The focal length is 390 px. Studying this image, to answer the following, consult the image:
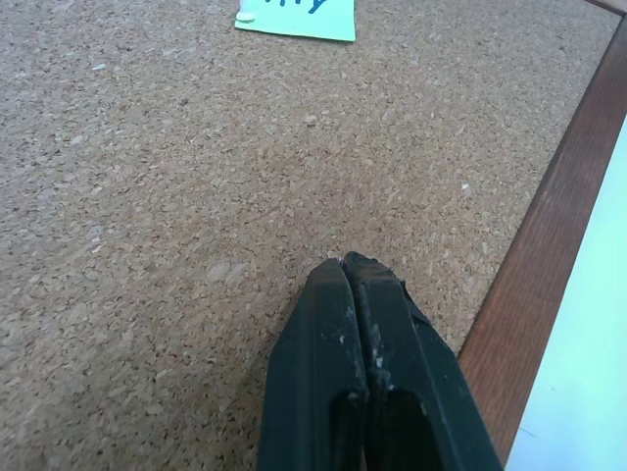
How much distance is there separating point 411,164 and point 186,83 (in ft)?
0.275

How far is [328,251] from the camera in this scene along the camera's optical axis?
10.9 centimetres

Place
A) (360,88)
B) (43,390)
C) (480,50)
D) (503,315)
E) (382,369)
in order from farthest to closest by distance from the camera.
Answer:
(480,50), (360,88), (503,315), (43,390), (382,369)

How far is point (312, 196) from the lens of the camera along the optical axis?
119mm

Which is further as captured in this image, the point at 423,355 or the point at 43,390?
the point at 43,390

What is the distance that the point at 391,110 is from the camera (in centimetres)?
14.5

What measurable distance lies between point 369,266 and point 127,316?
0.059m

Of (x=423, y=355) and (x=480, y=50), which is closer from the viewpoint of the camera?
(x=423, y=355)

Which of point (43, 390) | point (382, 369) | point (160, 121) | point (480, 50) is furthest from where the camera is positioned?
point (480, 50)

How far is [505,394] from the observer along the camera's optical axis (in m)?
0.094

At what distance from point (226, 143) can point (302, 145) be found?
0.024 m

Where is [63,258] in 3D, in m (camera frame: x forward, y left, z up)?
(0.098, 0.064, -0.005)

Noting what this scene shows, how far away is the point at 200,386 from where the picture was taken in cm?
8.7

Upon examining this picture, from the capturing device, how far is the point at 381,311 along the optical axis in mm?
70

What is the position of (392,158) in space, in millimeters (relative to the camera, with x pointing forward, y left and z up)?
(131, -27, 27)

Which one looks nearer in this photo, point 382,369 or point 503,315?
point 382,369

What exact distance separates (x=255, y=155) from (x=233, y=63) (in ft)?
0.155

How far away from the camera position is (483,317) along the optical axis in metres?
0.104

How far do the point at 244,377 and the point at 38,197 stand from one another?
0.076 meters

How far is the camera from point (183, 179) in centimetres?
11.5

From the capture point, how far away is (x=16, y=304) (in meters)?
0.091

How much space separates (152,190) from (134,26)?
0.082 meters

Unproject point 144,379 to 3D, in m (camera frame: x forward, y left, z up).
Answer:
(0.087, 0.038, -0.031)
